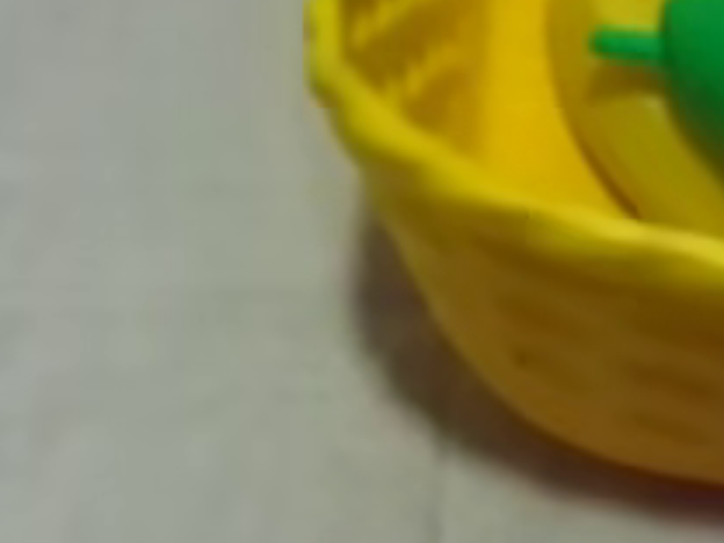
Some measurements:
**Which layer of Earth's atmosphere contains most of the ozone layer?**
The stratosphere

**Report the depth value at the yellow toy banana seen at (569,29). Measure in meters. Round it.**
0.33

**Estimate the true distance between the spot at (433,113) and the yellow toy banana seen at (569,29). Measure in meters. Round it.**
0.05

**am i right that the spot at (349,408) is further from camera than the spot at (29,46)
Write 1 for yes and 0 for no.**
0

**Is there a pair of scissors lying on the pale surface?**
No, there are no scissors on the pale surface.

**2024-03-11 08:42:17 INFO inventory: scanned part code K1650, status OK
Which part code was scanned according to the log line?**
The scanned part code was K1650.

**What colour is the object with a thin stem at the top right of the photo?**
Bright green

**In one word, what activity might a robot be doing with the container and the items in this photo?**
Sorting

**How far from the camera would you say the spot at (701,57) is, in meters? Round it.**
0.28

